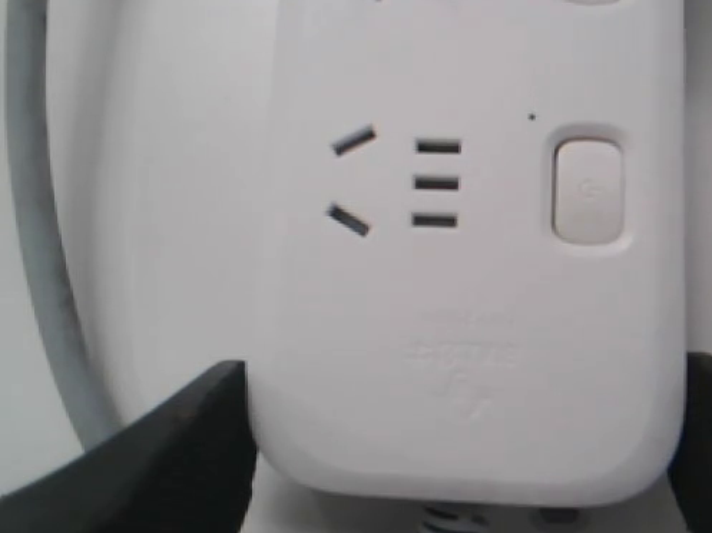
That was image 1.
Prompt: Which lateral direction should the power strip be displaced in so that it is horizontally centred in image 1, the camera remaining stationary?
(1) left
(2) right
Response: (1)

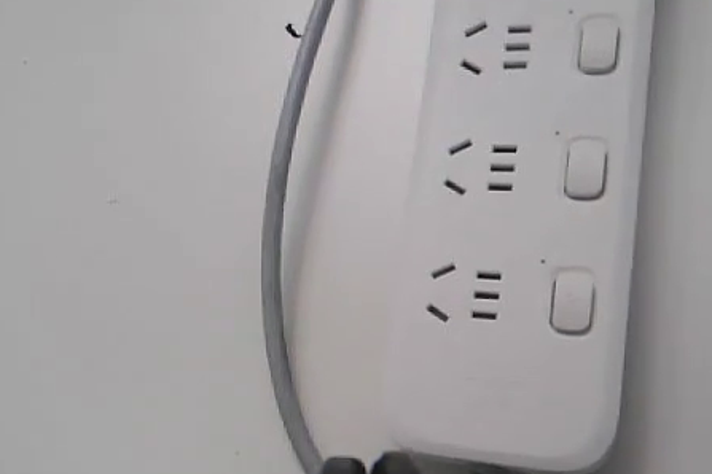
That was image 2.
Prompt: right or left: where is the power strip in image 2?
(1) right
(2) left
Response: (1)

